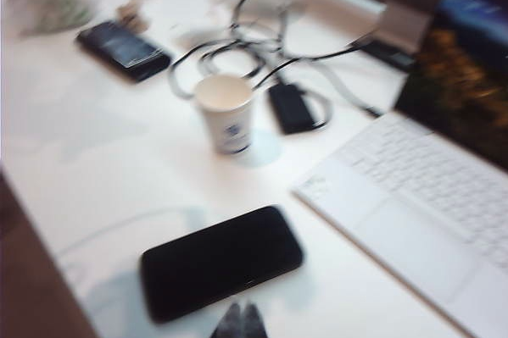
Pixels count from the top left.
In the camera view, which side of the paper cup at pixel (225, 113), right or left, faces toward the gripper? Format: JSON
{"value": "right"}

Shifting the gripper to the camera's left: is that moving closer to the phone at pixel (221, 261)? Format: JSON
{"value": "yes"}

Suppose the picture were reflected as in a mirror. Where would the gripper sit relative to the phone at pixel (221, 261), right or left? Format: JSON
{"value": "left"}

